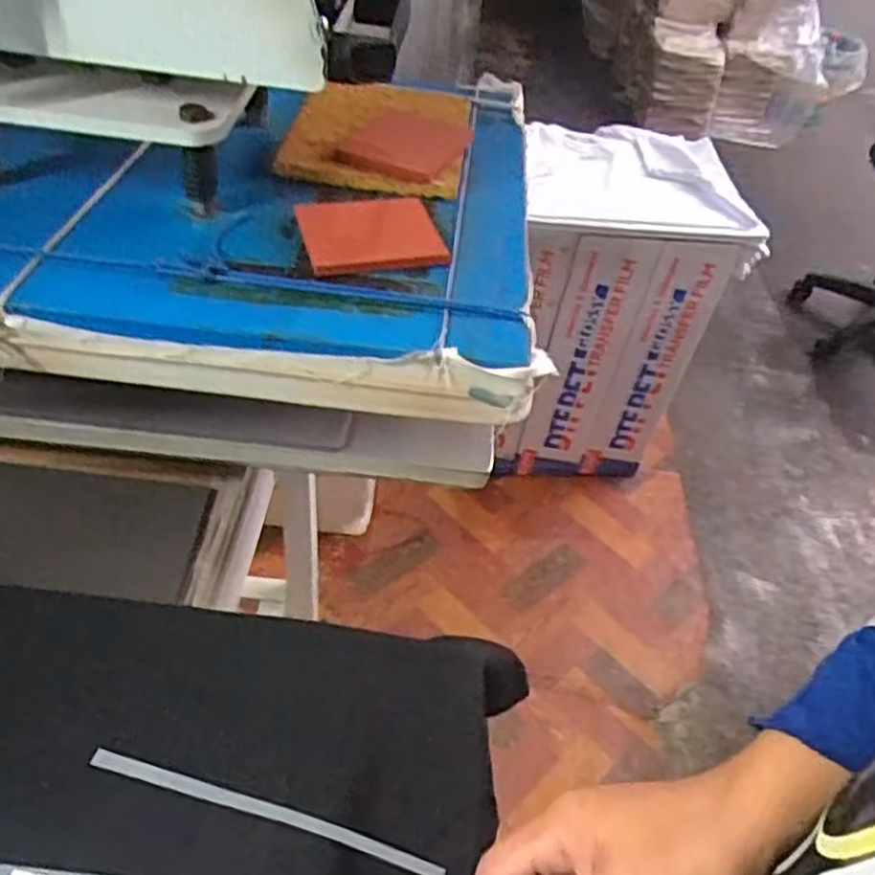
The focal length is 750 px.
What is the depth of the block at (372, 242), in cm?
50.7
